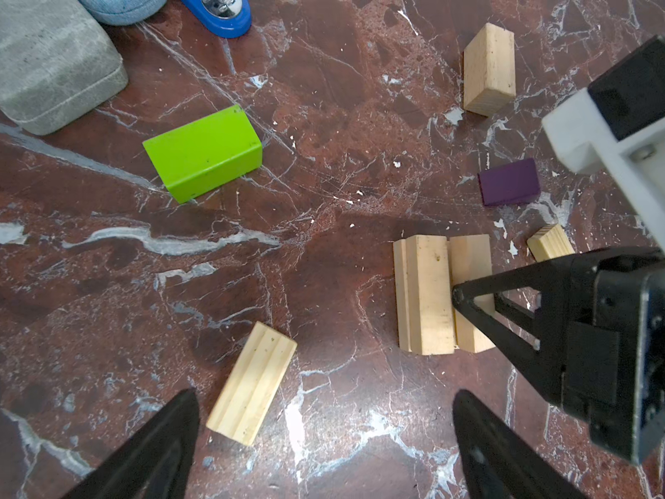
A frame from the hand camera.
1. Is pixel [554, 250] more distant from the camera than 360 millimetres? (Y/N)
N.
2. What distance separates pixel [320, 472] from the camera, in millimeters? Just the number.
185
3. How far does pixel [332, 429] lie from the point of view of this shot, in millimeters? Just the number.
190
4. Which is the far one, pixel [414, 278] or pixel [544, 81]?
pixel [544, 81]
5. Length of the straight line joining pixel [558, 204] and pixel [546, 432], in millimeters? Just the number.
192
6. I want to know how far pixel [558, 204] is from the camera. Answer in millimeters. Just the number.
276
